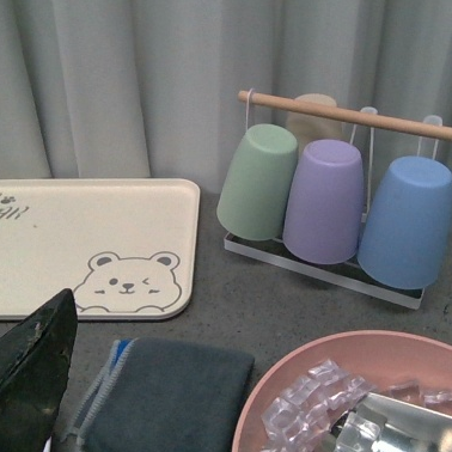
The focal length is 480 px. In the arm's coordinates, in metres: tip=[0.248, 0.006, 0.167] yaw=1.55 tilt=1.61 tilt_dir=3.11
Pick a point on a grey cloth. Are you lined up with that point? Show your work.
Grey cloth: pixel (169, 397)
Where the gripper would land, going straight down: below the image
Error right in the image ≈ -0.058 m
Error up in the image ≈ 0.184 m
Image right, in the arm's axes = (cos(yaw), sin(yaw)) = (cos(1.55), sin(1.55)) = (0.021, 1.000)
Image up, in the arm's axes = (-sin(yaw), cos(yaw)) = (-1.000, 0.021)
Move = error right · image right + error up · image up = -0.058 · (0.021, 1.000) + 0.184 · (-1.000, 0.021) = (-0.185, -0.054) m
New position = tip + move = (0.248, 0.006) + (-0.185, -0.054) = (0.063, -0.048) m
Distance to move = √((-0.185)² + (-0.054)²) = 0.193 m
Lined up (within 0.02 m)? 0.193 ≥ 0.02, so no
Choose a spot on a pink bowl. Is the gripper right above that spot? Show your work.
Pink bowl: pixel (392, 354)
Where the gripper would land, going straight down: below the image
Error right in the image ≈ 0.107 m
Error up in the image ≈ 0.164 m
Image right, in the arm's axes = (cos(yaw), sin(yaw)) = (cos(1.55), sin(1.55)) = (0.021, 1.000)
Image up, in the arm's axes = (-sin(yaw), cos(yaw)) = (-1.000, 0.021)
Move = error right · image right + error up · image up = 0.107 · (0.021, 1.000) + 0.164 · (-1.000, 0.021) = (-0.162, 0.110) m
New position = tip + move = (0.248, 0.006) + (-0.162, 0.110) = (0.086, 0.116) m
Distance to move = √((-0.162)² + 0.110²) = 0.196 m
Lined up (within 0.02 m)? 0.196 ≥ 0.02, so no
